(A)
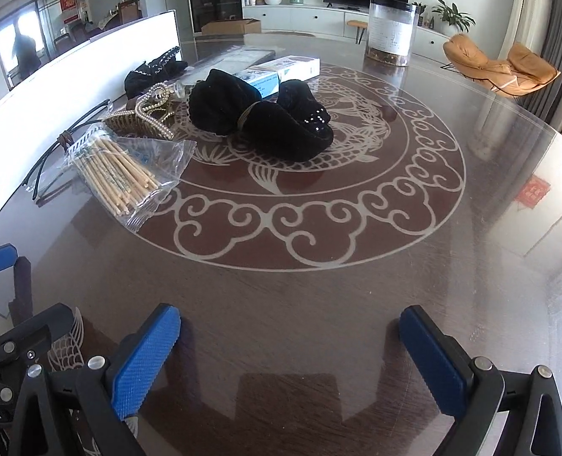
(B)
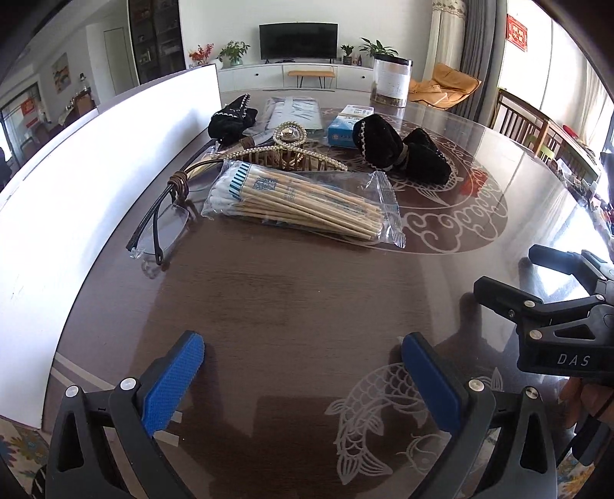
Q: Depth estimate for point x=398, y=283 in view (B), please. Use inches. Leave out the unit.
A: 5.3
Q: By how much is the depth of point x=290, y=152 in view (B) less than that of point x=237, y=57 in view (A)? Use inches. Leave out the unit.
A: 4.8
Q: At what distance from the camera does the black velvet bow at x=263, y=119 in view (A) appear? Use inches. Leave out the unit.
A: 6.3
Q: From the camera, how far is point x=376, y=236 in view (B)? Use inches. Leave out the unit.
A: 5.8
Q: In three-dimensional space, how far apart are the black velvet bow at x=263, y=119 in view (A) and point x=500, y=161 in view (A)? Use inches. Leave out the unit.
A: 9.3
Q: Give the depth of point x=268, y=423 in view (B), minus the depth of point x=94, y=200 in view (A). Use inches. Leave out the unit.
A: -2.9
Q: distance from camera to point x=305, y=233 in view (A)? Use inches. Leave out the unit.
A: 5.6
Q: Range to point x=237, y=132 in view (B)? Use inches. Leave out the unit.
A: 8.7
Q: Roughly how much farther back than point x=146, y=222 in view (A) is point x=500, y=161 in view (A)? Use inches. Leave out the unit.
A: 1.6
